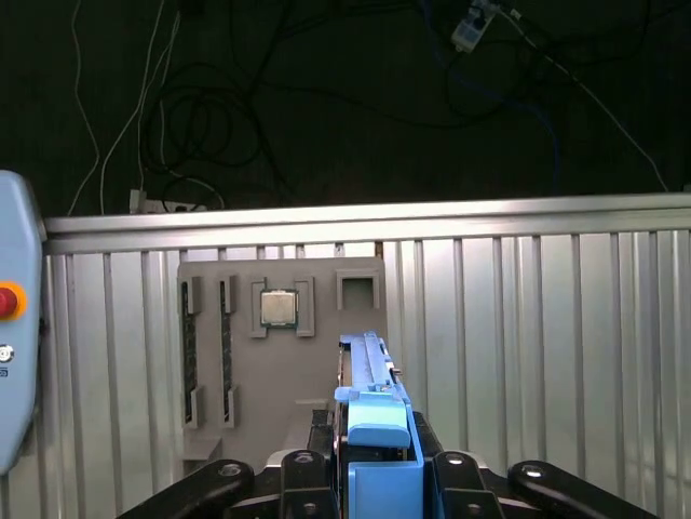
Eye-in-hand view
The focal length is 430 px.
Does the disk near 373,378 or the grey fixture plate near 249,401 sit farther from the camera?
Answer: The grey fixture plate
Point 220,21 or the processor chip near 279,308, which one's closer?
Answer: The processor chip near 279,308
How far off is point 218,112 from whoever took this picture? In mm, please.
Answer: 1280 mm
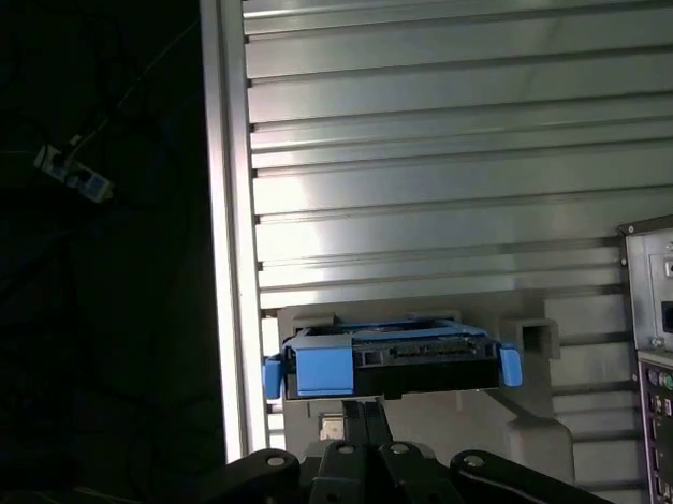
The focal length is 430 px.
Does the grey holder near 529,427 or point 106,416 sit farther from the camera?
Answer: Point 106,416
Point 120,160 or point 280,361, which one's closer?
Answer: Point 280,361
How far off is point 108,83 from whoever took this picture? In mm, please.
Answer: 1245 mm
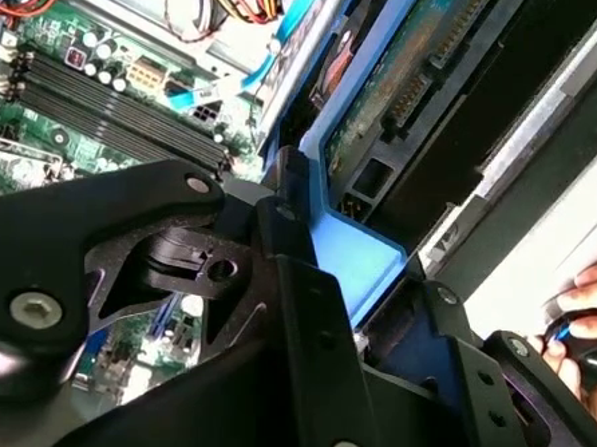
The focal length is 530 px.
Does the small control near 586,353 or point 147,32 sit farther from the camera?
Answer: The small control near 586,353
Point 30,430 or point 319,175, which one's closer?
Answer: Point 30,430
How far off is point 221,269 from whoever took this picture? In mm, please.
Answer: 115 mm
